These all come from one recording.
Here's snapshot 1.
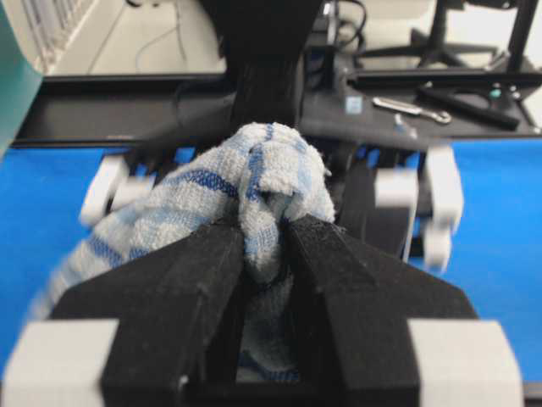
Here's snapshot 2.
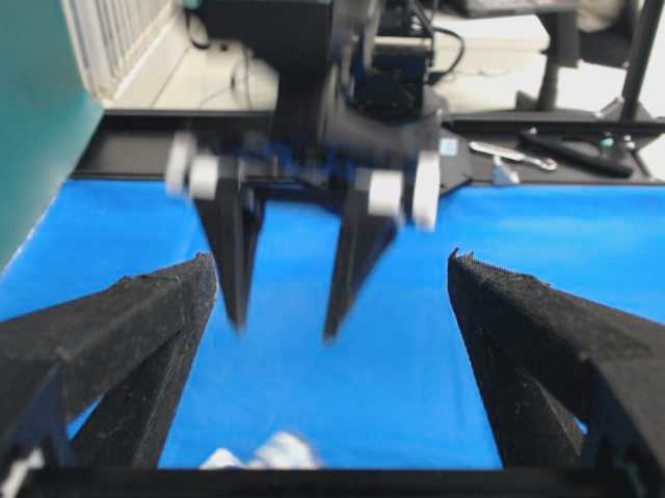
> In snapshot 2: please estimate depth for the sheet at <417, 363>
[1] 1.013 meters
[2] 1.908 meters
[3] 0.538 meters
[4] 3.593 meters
3
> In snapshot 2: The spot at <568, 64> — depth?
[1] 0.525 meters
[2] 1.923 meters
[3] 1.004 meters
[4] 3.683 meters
2
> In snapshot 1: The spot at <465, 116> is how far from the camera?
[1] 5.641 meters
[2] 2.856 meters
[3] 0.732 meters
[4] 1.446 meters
3
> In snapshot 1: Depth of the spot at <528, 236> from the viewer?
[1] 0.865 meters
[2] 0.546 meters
2
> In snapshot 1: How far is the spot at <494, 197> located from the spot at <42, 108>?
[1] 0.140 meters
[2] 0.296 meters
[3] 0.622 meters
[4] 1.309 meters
3
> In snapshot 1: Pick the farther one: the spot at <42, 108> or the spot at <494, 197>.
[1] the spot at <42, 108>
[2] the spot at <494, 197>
1
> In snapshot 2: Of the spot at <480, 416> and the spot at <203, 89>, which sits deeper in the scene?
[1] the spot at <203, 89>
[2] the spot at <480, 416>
1
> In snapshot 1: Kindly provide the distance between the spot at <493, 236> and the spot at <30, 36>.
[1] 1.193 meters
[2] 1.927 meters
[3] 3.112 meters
2
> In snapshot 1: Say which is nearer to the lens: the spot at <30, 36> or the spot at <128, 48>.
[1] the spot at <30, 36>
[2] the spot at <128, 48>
1
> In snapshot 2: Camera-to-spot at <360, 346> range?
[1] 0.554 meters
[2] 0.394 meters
1
